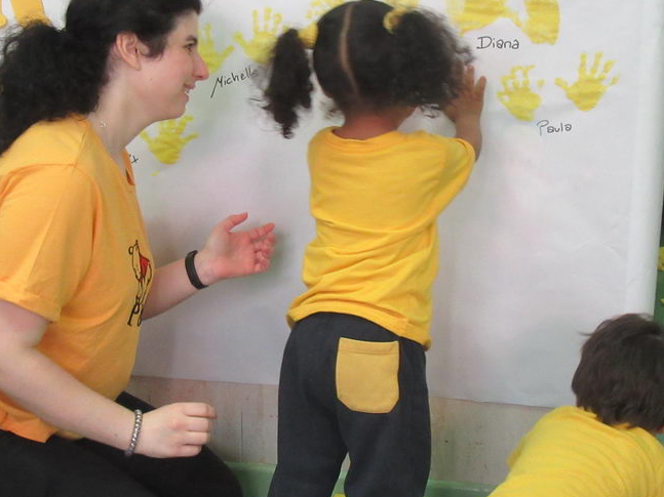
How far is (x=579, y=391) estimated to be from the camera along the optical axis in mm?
1327

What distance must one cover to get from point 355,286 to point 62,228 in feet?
1.31

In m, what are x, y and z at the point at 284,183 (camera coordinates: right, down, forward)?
(-0.08, -0.11, 1.62)

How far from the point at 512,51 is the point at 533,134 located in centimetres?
13

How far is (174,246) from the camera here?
5.56 ft

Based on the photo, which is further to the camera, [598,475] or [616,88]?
[616,88]

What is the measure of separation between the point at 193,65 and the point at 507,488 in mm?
734

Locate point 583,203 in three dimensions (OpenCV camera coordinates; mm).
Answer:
(385, -69, 1527)

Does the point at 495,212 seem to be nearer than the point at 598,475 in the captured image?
No

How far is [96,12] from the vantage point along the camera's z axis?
1365 mm

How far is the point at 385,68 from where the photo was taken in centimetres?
131

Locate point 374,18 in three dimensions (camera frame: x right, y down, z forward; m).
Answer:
(0.06, -0.31, 1.32)

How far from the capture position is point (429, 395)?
1653 mm

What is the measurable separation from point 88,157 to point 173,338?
0.50 meters

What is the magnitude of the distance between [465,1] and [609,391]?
0.62 m

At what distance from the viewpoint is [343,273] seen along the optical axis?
1.36 meters

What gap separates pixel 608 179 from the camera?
151 cm

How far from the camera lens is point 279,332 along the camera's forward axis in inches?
66.6

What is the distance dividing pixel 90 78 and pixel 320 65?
0.33m

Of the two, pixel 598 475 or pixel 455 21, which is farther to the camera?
pixel 455 21

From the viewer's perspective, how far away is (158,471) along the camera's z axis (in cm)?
161
